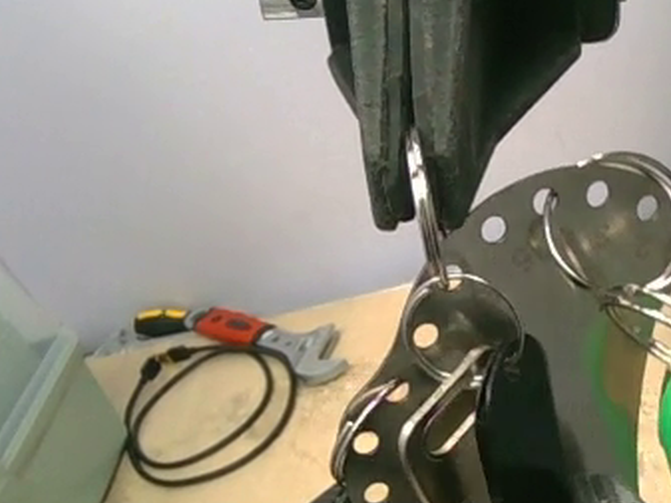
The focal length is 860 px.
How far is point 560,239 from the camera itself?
5.36 inches

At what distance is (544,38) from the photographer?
0.169 meters

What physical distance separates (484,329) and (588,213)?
26 millimetres

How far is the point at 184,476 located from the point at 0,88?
16.00 inches

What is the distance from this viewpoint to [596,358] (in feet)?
0.451

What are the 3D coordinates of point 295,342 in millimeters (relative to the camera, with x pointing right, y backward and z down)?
(-34, -810, 85)

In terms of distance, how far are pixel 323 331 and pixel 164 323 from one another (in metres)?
0.246

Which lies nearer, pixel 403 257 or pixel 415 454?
pixel 415 454

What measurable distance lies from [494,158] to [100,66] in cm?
36.0

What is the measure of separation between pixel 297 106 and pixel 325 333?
0.677ft

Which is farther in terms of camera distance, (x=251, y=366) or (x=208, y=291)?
(x=208, y=291)

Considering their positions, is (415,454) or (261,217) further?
(261,217)

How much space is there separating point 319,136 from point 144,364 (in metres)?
0.287

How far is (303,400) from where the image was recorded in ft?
2.435

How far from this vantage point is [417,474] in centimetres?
13.3

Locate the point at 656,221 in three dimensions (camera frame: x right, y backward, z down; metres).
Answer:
(0.053, -0.135, -0.005)

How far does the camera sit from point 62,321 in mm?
1043

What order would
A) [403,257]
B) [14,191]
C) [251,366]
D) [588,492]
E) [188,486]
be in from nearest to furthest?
1. [588,492]
2. [188,486]
3. [251,366]
4. [403,257]
5. [14,191]

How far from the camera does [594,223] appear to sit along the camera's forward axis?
137 millimetres

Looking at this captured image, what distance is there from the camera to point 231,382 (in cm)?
81.5

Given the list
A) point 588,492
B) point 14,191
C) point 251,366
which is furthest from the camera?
point 14,191

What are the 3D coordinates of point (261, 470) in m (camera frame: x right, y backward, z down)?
(-0.056, -0.688, 0.173)

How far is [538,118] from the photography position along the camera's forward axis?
76.5 cm
